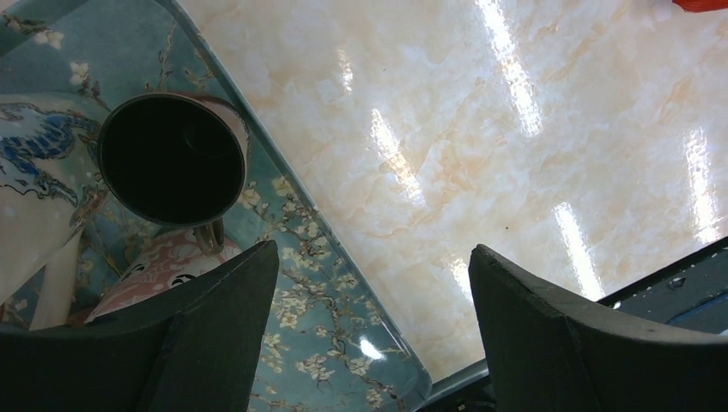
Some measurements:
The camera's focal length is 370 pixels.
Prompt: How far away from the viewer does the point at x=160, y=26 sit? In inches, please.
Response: 8.9 in

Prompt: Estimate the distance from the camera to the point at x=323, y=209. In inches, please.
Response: 11.7 in

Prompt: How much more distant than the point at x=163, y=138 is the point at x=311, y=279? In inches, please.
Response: 3.8 in

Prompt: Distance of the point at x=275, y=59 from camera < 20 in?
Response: yes

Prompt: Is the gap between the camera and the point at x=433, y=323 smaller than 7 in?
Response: no

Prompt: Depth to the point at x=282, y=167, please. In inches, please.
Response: 10.8 in

